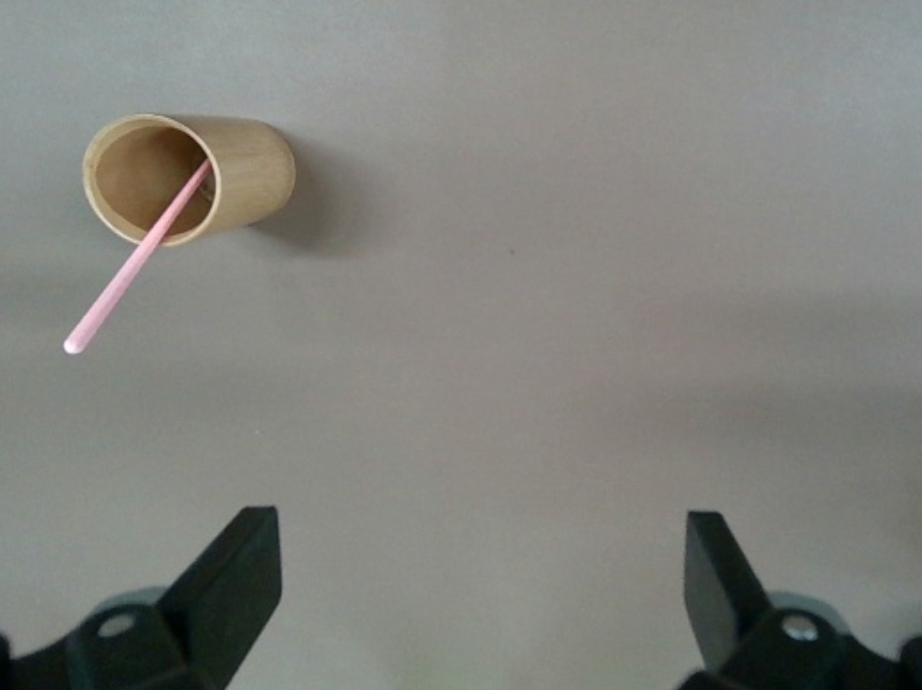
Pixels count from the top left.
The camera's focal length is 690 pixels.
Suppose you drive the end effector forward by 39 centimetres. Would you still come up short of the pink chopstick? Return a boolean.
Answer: False
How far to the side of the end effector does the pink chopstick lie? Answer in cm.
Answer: Left by 21.9 centimetres.
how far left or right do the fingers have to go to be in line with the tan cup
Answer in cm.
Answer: Left by 24.6 centimetres.
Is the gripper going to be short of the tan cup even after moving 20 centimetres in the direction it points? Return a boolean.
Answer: True
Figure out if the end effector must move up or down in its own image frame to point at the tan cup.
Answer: Up.
